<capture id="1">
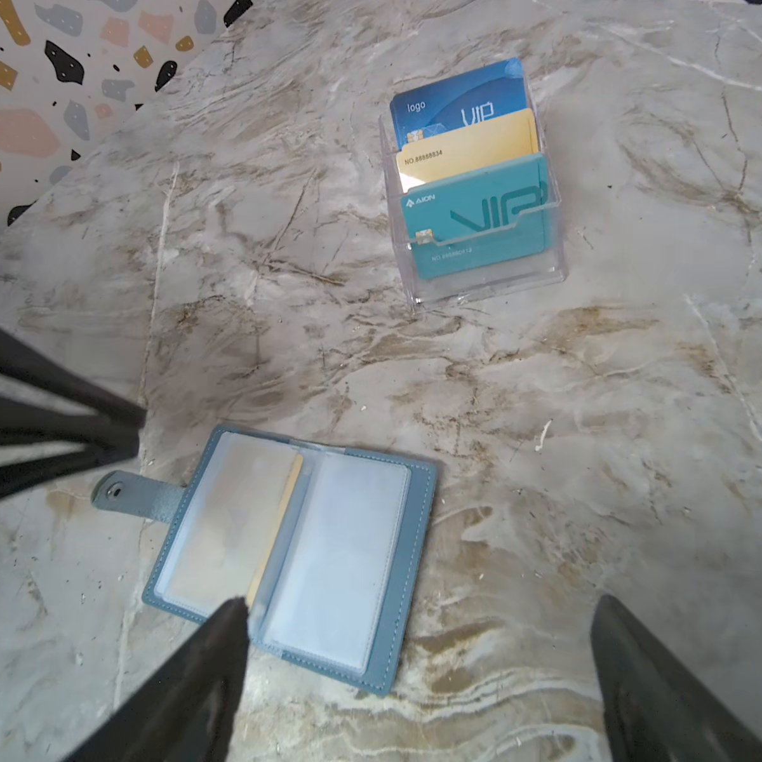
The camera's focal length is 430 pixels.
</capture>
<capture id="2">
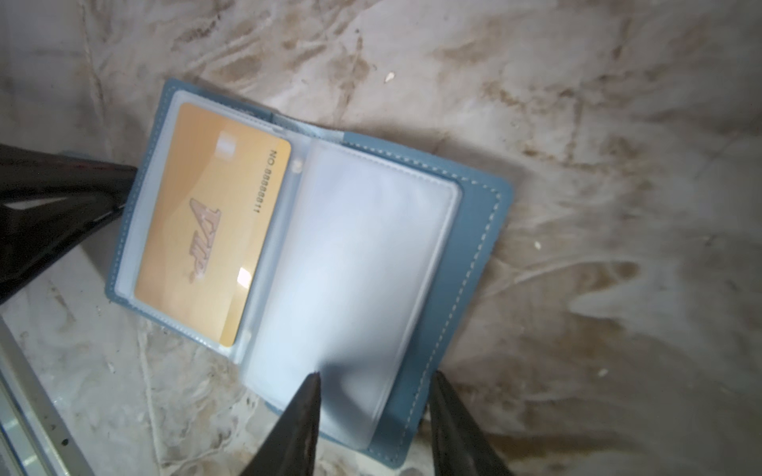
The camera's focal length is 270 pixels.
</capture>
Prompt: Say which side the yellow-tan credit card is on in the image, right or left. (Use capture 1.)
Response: right

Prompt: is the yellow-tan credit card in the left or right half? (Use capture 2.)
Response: left

